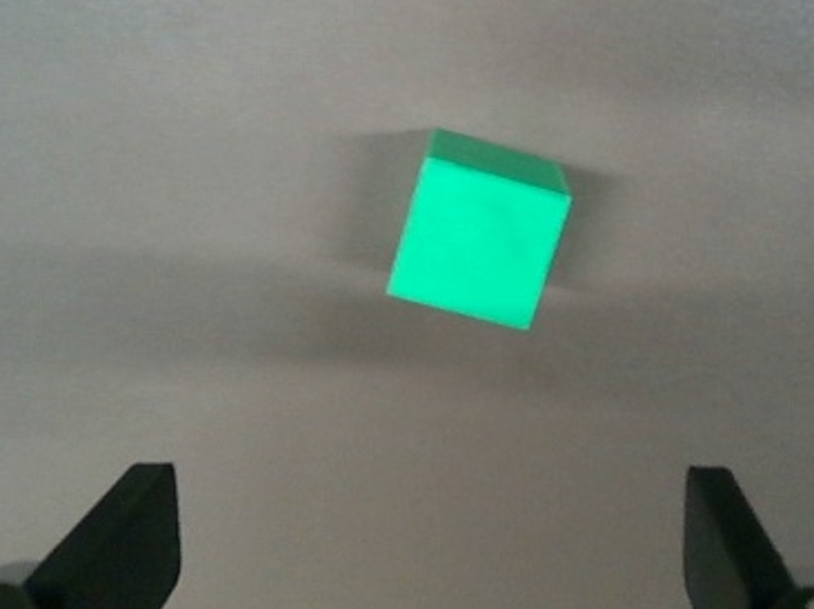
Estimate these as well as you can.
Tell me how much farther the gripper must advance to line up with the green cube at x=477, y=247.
That'd be 53 mm.

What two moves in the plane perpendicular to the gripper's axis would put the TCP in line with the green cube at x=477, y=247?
Shift 8 mm to the right and 45 mm up.

